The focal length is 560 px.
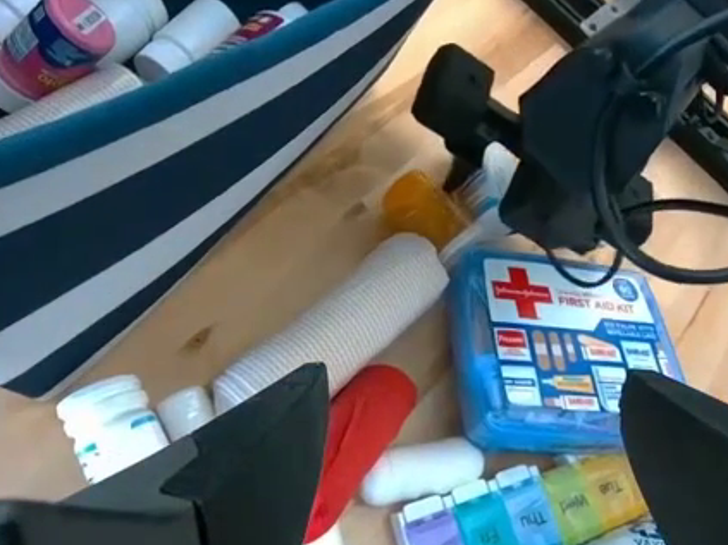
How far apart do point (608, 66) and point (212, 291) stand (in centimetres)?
26.3

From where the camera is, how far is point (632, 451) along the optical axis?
94 millimetres

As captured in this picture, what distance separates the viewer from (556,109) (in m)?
0.24

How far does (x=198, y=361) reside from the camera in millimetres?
347

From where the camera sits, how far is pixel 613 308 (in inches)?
14.95

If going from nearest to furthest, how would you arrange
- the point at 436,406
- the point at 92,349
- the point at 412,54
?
1. the point at 92,349
2. the point at 436,406
3. the point at 412,54

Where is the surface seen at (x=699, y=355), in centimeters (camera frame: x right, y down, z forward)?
(28.9, 7.1, 44.8)

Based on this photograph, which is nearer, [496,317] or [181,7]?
[496,317]

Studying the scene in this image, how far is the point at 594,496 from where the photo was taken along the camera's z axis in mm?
345

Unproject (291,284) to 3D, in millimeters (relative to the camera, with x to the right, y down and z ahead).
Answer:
(-47, 8, 384)

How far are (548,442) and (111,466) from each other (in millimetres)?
247

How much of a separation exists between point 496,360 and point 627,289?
13.4 centimetres

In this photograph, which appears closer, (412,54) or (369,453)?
(369,453)

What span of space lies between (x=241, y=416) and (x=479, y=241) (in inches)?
12.84

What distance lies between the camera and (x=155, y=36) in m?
0.39

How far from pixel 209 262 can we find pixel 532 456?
25.3 cm

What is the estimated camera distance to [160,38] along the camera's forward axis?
38.5 cm

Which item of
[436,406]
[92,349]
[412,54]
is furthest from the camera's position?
[412,54]

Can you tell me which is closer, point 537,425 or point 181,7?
point 537,425

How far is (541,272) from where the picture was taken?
0.38 meters

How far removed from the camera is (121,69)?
0.35 meters

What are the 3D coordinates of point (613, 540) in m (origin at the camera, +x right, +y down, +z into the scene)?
(0.155, 0.167, 0.325)
